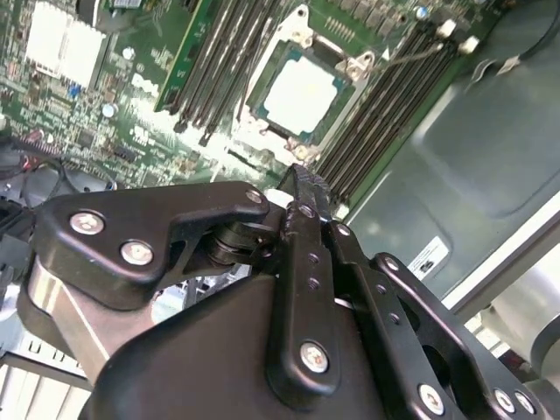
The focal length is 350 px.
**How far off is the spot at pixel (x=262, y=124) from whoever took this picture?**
The spot at pixel (x=262, y=124) is at a depth of 265 millimeters.

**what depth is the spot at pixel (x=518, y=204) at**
The depth of the spot at pixel (x=518, y=204) is 158 millimeters.

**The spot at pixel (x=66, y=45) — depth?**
In this image, the depth of the spot at pixel (x=66, y=45) is roughly 235 millimeters.

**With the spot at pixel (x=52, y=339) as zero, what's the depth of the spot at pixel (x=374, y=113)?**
Compared with the spot at pixel (x=52, y=339), the spot at pixel (x=374, y=113) is farther from the lens by 186 millimeters.

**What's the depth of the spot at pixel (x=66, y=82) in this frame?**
The range from the camera to the spot at pixel (x=66, y=82) is 253 millimeters.

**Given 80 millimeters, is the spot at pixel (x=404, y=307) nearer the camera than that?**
No.

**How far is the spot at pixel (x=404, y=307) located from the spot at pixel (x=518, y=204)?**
The segment joining the spot at pixel (x=404, y=307) and the spot at pixel (x=518, y=204) has a length of 94 millimeters.

